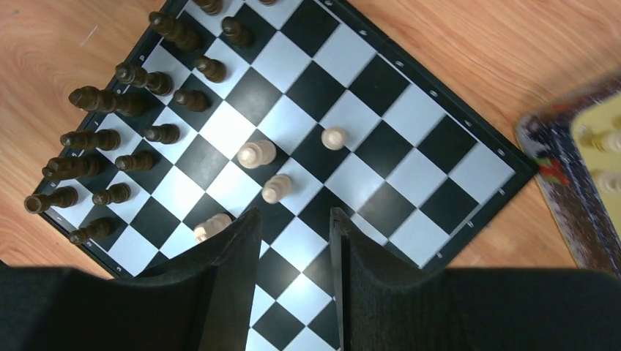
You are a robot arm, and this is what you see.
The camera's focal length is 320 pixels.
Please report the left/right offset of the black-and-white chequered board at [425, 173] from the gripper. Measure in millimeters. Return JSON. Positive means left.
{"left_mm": -90}
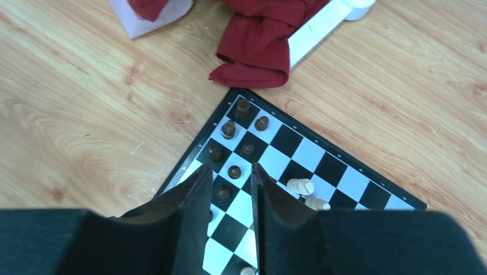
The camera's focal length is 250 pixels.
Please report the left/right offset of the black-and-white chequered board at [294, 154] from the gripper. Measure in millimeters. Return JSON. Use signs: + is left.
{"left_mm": -70}
